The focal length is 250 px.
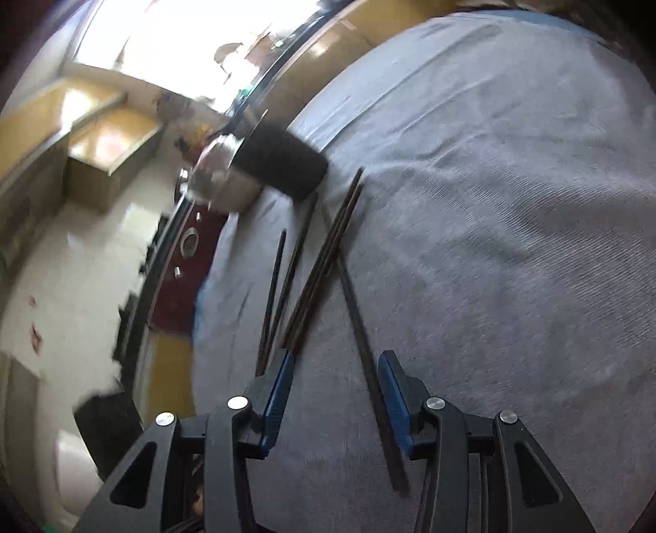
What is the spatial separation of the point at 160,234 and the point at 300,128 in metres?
0.756

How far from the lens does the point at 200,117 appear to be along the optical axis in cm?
125.7

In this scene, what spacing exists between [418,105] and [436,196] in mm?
126

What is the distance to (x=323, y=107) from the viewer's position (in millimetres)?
417

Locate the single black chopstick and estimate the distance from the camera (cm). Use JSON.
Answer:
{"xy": [361, 328], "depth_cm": 15.8}

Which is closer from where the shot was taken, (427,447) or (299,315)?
(427,447)

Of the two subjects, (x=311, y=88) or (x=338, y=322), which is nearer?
(x=338, y=322)

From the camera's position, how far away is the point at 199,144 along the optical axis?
1.361 m

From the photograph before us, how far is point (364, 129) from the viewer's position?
0.248 m

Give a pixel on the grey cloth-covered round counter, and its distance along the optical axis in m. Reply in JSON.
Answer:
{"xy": [512, 213], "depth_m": 0.100}

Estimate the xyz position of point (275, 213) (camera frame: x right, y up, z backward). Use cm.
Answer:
(-8.7, 11.5, -36.5)

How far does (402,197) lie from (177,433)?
185 mm

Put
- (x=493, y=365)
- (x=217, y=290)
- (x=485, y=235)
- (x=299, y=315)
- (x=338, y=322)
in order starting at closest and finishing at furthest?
(x=493, y=365)
(x=485, y=235)
(x=338, y=322)
(x=299, y=315)
(x=217, y=290)

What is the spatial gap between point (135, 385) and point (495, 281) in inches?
24.75

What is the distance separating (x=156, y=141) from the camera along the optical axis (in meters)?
1.221

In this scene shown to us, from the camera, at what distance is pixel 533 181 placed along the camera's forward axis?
92 mm

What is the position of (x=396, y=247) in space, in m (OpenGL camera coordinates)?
(0.041, 0.026, -0.157)

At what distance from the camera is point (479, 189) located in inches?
4.68

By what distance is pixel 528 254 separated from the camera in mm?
90
